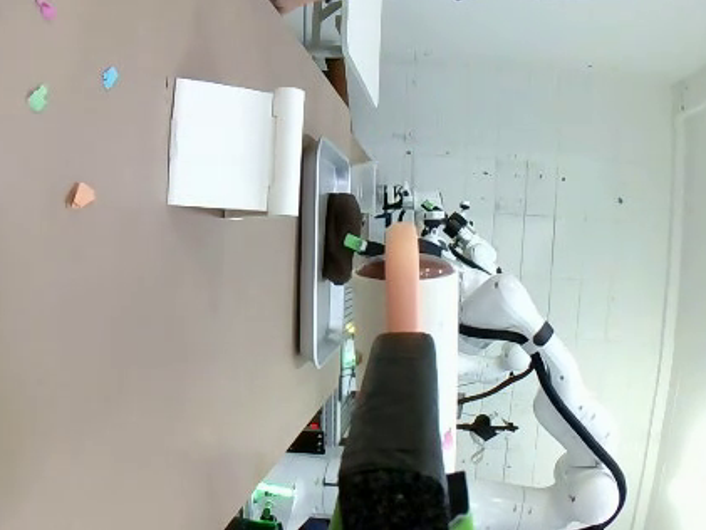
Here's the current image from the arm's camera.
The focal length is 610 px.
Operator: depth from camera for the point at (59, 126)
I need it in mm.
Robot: 312 millimeters.
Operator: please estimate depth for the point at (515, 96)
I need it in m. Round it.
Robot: 3.86 meters.
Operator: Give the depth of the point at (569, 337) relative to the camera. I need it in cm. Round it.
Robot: 378 centimeters.
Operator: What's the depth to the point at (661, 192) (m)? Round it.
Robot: 3.65 meters.
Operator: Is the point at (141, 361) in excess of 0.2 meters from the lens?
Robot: Yes.
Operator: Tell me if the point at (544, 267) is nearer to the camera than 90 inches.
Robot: No.
